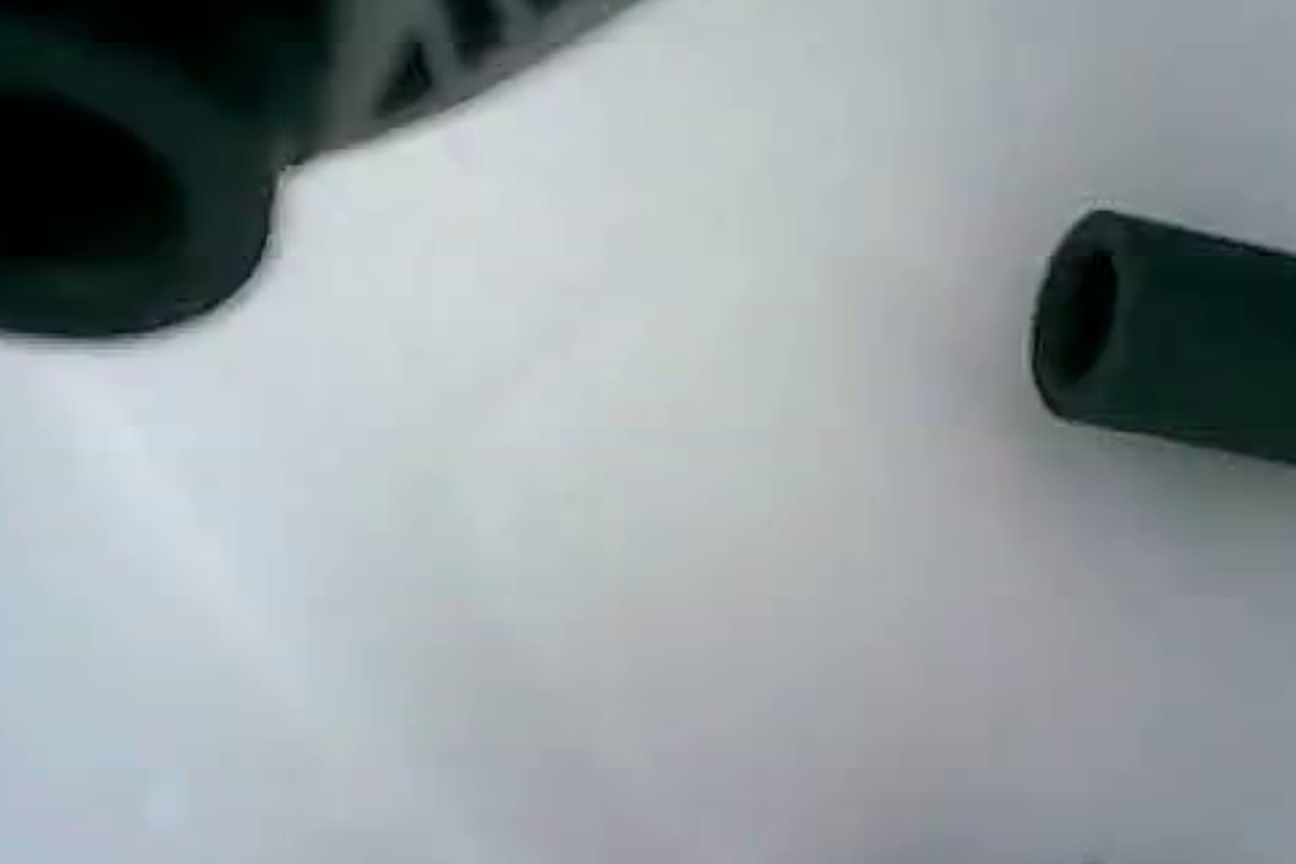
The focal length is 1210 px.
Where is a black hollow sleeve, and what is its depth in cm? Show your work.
Position in the image: (1182, 337)
Opposite edges: (1236, 450), (1278, 255)
Size in pixels = √((1278 - 1236)² + (450 - 255)²) = 199 px
Real size ≈ 1.8 cm
Distance from the camera = focal length × real size / size in pixels = 1210 × 1.8 / 199 = 10.9 cm
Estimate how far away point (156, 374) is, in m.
0.10
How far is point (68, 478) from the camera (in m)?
0.09
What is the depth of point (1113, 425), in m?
0.11
